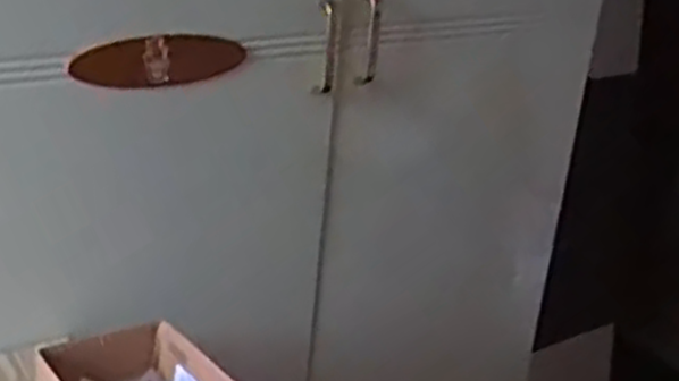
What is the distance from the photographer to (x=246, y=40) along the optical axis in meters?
0.97

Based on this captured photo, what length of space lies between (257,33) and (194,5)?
8.7 cm

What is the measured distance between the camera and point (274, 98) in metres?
1.02

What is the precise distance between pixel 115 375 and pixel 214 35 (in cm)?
37.0

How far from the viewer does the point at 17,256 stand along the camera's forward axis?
90.3 cm

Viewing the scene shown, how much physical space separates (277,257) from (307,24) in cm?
28.4

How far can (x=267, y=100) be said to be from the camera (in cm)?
102.1

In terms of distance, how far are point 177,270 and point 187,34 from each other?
285 millimetres

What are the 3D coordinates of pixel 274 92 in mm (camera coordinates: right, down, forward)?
(-73, -108, 1020)

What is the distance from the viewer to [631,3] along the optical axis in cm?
256.1

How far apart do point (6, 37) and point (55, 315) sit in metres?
0.31

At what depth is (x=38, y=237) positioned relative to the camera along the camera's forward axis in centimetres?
91.5

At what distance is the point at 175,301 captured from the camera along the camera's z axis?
1044 mm

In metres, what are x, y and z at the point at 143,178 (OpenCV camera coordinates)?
(-0.215, -0.014, 0.988)

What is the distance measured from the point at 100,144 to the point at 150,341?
0.814ft

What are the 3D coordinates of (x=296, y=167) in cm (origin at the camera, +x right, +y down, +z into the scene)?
(-5.1, -2.7, 108.0)

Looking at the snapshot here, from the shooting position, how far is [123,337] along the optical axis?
77.4cm

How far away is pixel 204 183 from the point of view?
3.382 feet
